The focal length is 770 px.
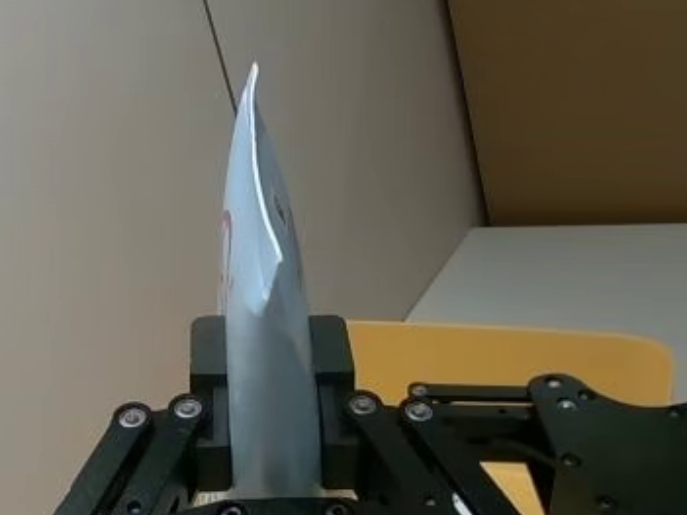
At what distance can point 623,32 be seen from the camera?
847 mm

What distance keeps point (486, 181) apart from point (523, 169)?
2.09 inches

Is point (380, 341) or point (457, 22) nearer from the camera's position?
point (380, 341)

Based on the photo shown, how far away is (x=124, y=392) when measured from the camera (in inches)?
19.34

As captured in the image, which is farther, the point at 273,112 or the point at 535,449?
the point at 273,112

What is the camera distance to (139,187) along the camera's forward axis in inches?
19.68

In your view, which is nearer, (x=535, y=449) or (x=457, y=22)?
(x=535, y=449)

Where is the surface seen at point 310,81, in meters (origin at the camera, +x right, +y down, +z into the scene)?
(-0.030, -0.158, 0.684)

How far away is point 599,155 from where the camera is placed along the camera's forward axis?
3.048ft

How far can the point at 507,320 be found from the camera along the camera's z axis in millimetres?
819

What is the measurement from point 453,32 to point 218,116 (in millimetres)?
469

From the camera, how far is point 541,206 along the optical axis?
39.22 inches

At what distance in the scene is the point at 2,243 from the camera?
406 mm

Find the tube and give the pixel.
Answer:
(265,290)

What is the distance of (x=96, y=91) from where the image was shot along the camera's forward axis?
18.26 inches

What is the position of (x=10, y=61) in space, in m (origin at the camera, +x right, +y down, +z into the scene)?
(-0.187, -0.110, 0.406)

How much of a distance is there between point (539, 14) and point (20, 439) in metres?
0.714

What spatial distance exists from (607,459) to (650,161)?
0.746 meters
